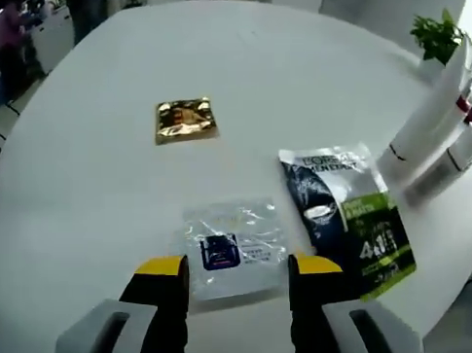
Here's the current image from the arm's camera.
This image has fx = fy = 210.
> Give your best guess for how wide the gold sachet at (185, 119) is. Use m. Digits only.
0.063
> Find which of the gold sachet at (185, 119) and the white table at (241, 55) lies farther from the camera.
white table
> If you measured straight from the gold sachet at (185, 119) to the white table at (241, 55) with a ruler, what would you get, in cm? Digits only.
18.7
